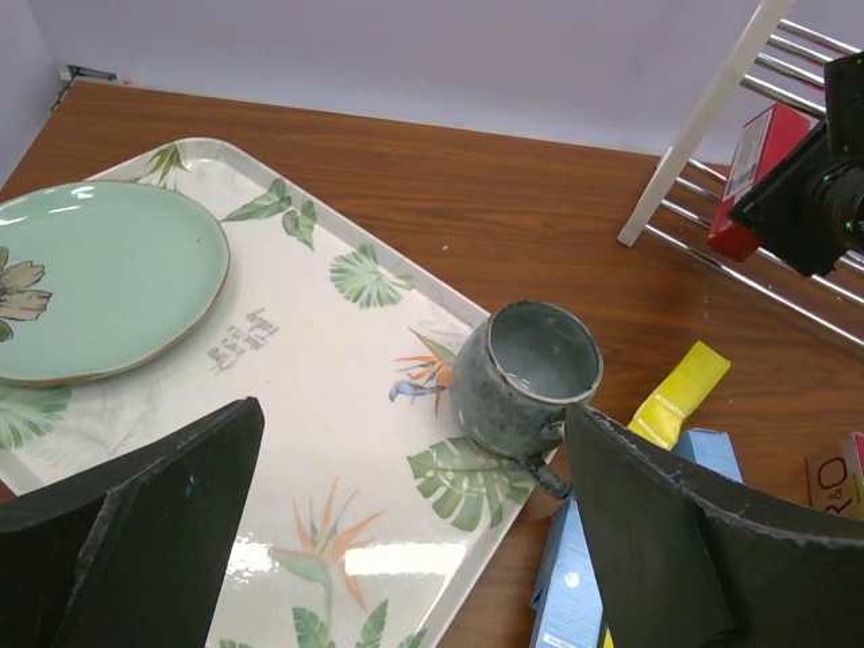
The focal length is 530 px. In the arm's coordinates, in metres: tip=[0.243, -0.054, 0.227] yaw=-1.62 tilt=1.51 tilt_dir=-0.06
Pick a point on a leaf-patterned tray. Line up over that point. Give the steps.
Leaf-patterned tray: pixel (375, 519)
Where the gripper would land: (365, 588)
Offset right in the picture: about 0.004 m
Offset up in the picture: about 0.041 m
Picture right, in the arm's axes = (cos(yaw), sin(yaw)) = (cos(-1.62), sin(-1.62)) = (-0.049, -0.999)
Picture up, in the arm's axes = (-sin(yaw), cos(yaw)) = (0.999, -0.049)
Move = offset right * picture right + offset up * picture up = 0.004 * (-0.049, -0.999) + 0.041 * (0.999, -0.049) = (0.041, -0.006) m
Target = tip + move = (0.243, -0.054) + (0.041, -0.006) = (0.284, -0.060) m
Length of the move = sqrt(0.041^2 + (-0.006)^2) = 0.041 m
Lined up before moving (within 0.02 m)? 0.041 >= 0.02, so no
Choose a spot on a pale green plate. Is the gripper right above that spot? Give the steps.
Pale green plate: pixel (115, 266)
Where the gripper would land: (365, 588)
Offset right in the picture: about -0.213 m
Offset up in the picture: about 0.218 m
Picture right, in the arm's axes = (cos(yaw), sin(yaw)) = (cos(-1.62), sin(-1.62)) = (-0.049, -0.999)
Picture up, in the arm's axes = (-sin(yaw), cos(yaw)) = (0.999, -0.049)
Move = offset right * picture right + offset up * picture up = -0.213 * (-0.049, -0.999) + 0.218 * (0.999, -0.049) = (0.228, 0.202) m
Target = tip + move = (0.243, -0.054) + (0.228, 0.202) = (0.471, 0.148) m
Length of the move = sqrt(0.228^2 + 0.202^2) = 0.305 m
Lined up (within 0.02 m)? 0.305 >= 0.02, so no
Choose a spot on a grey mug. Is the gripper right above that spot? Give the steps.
Grey mug: pixel (529, 363)
Where the gripper would land: (365, 588)
Offset right in the picture: about 0.109 m
Offset up in the picture: about 0.154 m
Picture right, in the arm's axes = (cos(yaw), sin(yaw)) = (cos(-1.62), sin(-1.62)) = (-0.049, -0.999)
Picture up, in the arm's axes = (-sin(yaw), cos(yaw)) = (0.999, -0.049)
Move = offset right * picture right + offset up * picture up = 0.109 * (-0.049, -0.999) + 0.154 * (0.999, -0.049) = (0.149, -0.116) m
Target = tip + move = (0.243, -0.054) + (0.149, -0.116) = (0.392, -0.170) m
Length of the move = sqrt(0.149^2 + (-0.116)^2) = 0.189 m
Lined up (within 0.02 m)? 0.189 >= 0.02, so no
